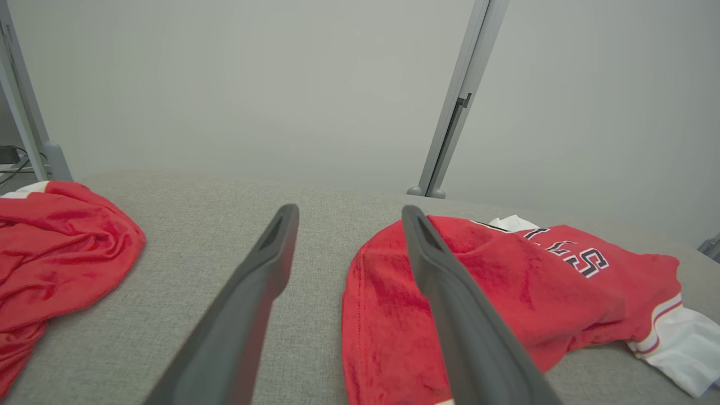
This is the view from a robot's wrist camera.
measured depth of the garment located at (505,287) (cm): 21.7
how much farther the spot at pixel (59,94) is than the spot at pixel (595,292) (cm): 42.0
distance camera to the spot at pixel (196,272) (cm): 24.7
the spot at pixel (54,316) depth from viewpoint (cm): 18.0
the spot at pixel (420,140) depth from viewpoint (cm): 70.2
the spot at pixel (452,138) to the garment located at (505,287) straight line (cm): 55.1
the spot at pixel (390,165) range from camera (cm): 73.1
